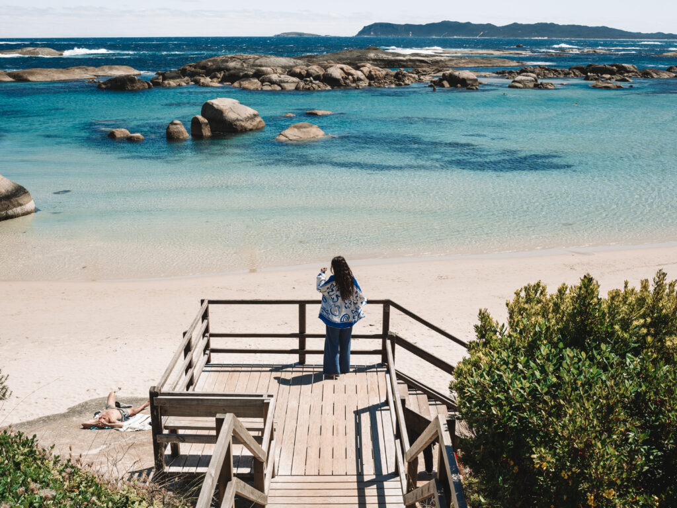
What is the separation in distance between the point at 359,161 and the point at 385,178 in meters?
3.94

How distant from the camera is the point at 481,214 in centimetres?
2325

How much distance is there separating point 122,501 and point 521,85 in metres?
74.3

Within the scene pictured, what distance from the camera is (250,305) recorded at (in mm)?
14961

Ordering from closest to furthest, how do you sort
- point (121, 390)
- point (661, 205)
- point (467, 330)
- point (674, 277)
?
1. point (121, 390)
2. point (467, 330)
3. point (674, 277)
4. point (661, 205)

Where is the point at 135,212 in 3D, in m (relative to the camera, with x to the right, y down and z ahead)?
(-8.29, -1.69, 23.72)

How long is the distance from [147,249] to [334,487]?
1479 cm

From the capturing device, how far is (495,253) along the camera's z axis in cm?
1938

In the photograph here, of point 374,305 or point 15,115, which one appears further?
point 15,115

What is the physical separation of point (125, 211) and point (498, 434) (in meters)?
22.0

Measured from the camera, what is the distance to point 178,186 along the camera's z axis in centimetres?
2789

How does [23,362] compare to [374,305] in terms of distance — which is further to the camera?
[374,305]

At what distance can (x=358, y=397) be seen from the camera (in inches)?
329

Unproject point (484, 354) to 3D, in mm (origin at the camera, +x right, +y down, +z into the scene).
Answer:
(1296, 886, 5133)

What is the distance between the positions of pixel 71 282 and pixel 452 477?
14996 mm

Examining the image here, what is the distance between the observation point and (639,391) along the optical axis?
4.23 m

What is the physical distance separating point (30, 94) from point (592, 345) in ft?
235

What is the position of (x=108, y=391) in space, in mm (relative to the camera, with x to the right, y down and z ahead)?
(-4292, 2563, 10836)

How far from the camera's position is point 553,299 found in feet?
19.9

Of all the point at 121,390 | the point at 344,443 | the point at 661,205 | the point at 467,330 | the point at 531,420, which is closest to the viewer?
the point at 531,420

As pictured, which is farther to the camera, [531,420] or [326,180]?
[326,180]

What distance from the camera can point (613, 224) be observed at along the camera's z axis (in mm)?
22125

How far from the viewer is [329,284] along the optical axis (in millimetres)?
8125
